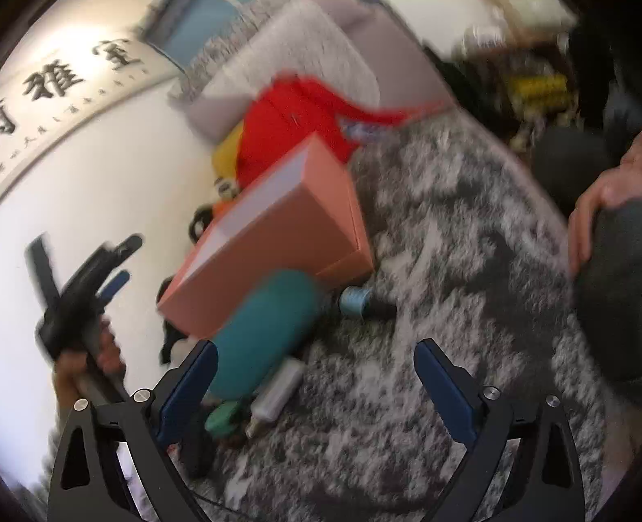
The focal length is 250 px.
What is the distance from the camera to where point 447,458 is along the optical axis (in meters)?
0.11

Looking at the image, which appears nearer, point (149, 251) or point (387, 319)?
point (387, 319)

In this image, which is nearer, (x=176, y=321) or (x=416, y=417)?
(x=416, y=417)

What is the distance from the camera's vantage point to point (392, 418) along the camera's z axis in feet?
0.52

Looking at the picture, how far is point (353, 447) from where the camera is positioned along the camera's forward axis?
15.8 centimetres

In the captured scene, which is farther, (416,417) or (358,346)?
(358,346)

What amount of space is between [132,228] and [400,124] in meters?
0.88

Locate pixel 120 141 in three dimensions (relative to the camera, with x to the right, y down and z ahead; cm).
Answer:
(-75.7, -47.0, 63.9)

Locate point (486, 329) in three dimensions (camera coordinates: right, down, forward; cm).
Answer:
(12.6, 5.0, 15.4)

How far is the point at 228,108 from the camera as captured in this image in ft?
2.62

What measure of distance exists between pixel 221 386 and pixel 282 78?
2.833ft

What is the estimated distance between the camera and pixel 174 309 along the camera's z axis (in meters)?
0.35

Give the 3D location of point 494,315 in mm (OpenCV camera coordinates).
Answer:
(135, 40, 156)

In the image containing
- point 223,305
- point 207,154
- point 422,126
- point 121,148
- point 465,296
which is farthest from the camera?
point 207,154

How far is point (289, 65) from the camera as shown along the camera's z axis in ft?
2.11

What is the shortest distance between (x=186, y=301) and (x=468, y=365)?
1.191ft

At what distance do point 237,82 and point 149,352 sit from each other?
0.96m

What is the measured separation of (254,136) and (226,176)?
0.33 meters

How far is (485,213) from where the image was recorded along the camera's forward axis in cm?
22.4

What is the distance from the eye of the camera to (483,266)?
0.19m

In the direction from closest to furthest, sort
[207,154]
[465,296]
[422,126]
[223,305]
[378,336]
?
[465,296], [378,336], [223,305], [422,126], [207,154]

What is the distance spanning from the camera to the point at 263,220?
25.1 cm

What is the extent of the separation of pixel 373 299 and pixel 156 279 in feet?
2.33
